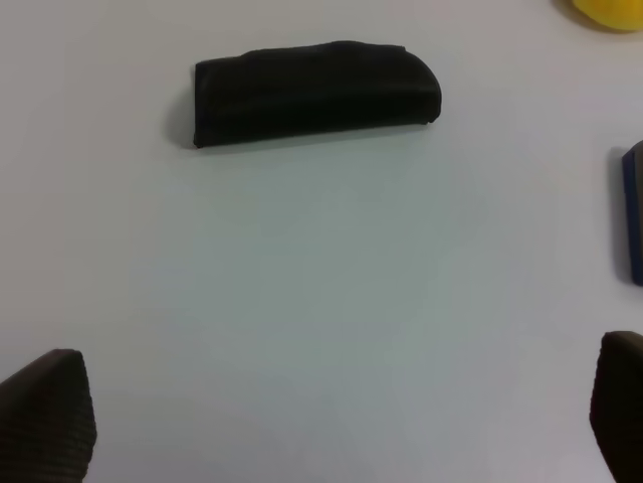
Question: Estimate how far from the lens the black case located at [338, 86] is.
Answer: Approximately 41.9 centimeters.

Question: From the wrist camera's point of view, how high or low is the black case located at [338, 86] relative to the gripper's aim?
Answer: Just 0.4 centimeters up.

